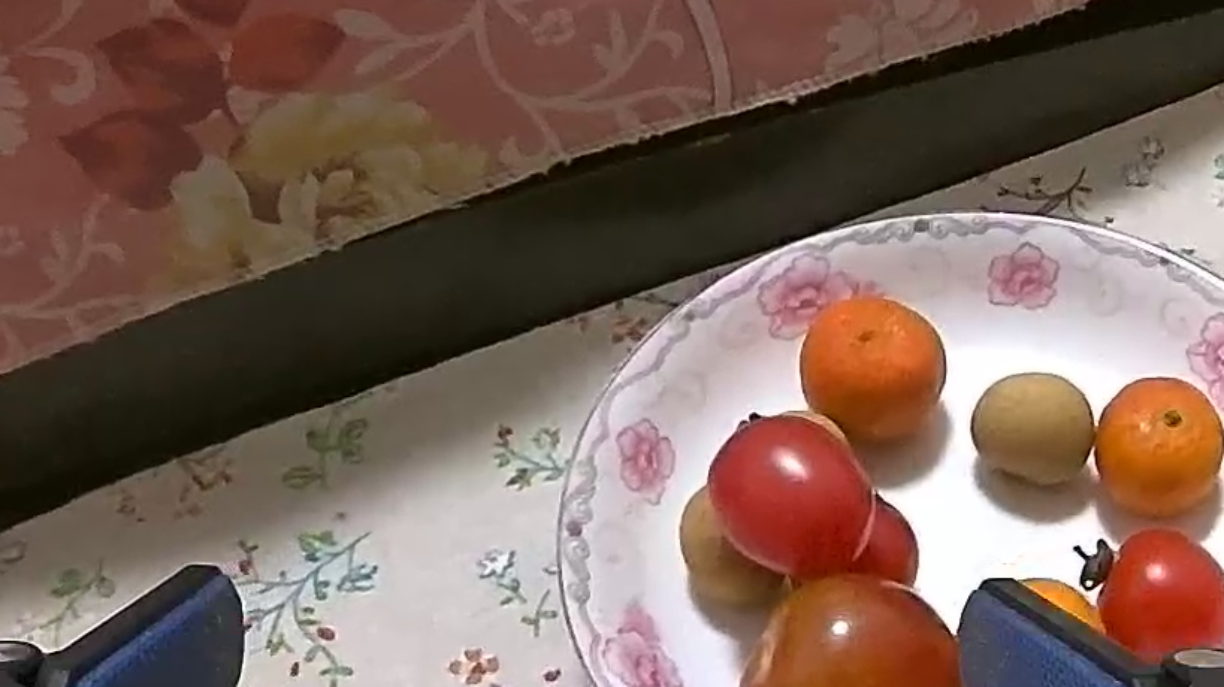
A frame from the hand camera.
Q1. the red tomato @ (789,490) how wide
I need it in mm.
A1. The red tomato @ (789,490) has a width of 33 mm.

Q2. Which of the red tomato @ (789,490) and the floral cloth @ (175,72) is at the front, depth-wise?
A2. Comparing how far the red tomato @ (789,490) and the floral cloth @ (175,72) are from the camera, the nearer is the red tomato.

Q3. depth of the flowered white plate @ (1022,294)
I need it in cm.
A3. The flowered white plate @ (1022,294) sits 28.6 cm from the camera.

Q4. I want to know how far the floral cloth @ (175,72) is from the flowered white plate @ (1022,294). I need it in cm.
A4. The flowered white plate @ (1022,294) lies at a distance from the floral cloth @ (175,72) of about 23.3 cm.

